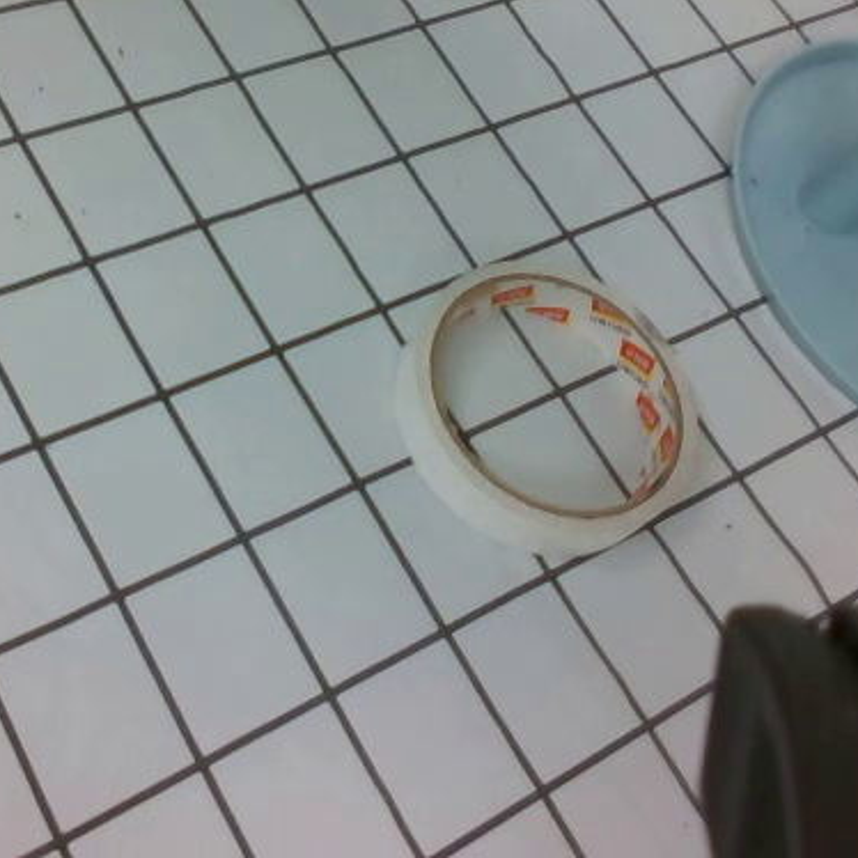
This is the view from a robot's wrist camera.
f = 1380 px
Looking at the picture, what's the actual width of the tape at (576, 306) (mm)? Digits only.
90
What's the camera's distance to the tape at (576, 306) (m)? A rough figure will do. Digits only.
0.46
